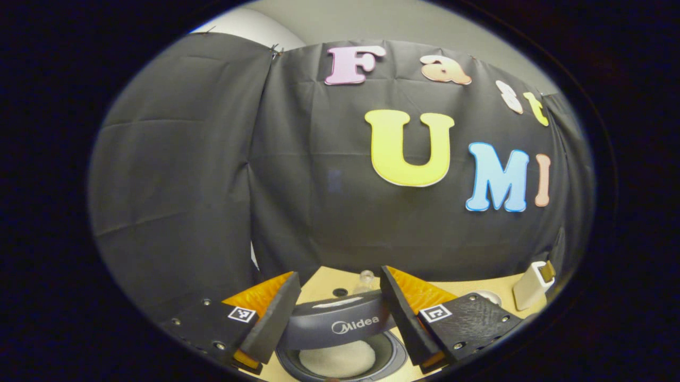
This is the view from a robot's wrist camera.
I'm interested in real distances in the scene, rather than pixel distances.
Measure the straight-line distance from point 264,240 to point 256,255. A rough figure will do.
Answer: 14 cm.
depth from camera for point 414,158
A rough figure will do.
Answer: 58 cm.
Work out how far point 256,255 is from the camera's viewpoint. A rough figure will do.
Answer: 77 cm.
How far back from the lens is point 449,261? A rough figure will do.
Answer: 59 cm.
